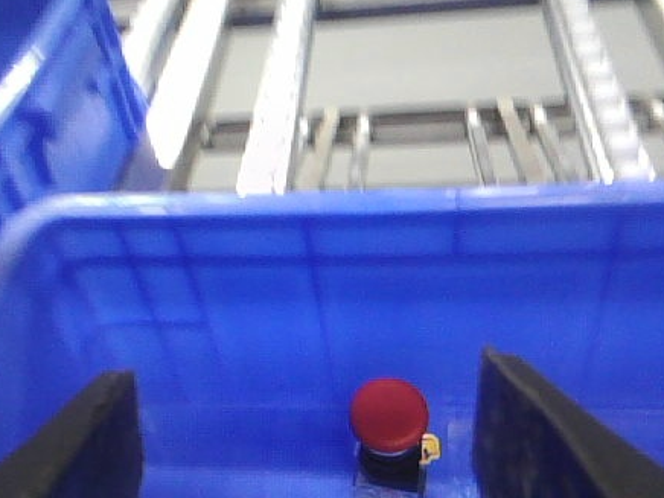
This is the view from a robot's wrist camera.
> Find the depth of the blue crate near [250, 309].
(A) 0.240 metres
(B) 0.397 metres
B
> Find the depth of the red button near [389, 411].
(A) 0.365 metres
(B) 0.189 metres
A
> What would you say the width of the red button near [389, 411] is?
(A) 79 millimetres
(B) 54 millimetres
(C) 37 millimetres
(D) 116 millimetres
C
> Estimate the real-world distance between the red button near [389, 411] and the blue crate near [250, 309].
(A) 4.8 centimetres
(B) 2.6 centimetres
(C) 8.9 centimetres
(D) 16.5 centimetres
C
